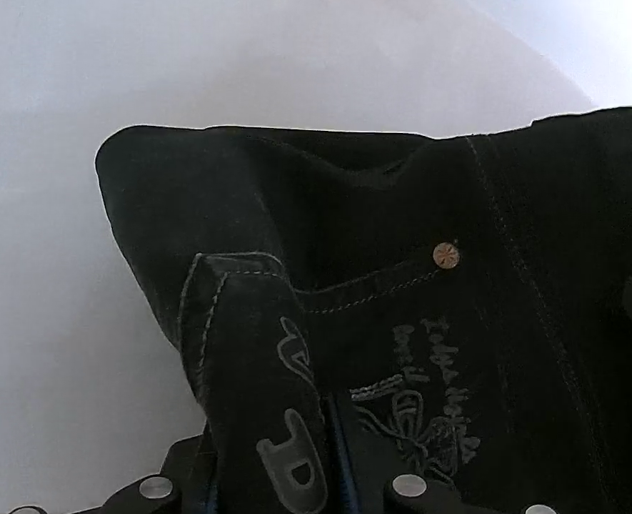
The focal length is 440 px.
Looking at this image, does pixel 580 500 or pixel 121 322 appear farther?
pixel 121 322

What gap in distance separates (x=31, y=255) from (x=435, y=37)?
1.962 feet

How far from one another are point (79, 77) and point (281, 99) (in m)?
0.220

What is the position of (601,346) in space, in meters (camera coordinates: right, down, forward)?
(0.131, 0.037, 0.168)

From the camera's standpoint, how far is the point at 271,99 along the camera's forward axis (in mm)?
404

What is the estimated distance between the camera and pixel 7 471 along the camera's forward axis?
0.164m

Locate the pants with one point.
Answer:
(438, 328)

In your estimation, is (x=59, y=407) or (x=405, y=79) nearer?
(x=59, y=407)

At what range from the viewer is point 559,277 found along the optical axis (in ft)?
0.597

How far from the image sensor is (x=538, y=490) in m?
0.139

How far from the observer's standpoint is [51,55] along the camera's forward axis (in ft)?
1.396

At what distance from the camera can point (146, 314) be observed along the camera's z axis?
0.241 meters

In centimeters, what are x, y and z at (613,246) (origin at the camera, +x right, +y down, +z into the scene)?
(14.6, -0.9, 18.2)

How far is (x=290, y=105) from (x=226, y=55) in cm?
12.3

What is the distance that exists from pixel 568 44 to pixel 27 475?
6.206ft

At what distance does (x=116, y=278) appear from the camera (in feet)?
0.829

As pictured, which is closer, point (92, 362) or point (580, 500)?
point (580, 500)

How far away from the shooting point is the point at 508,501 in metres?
0.135
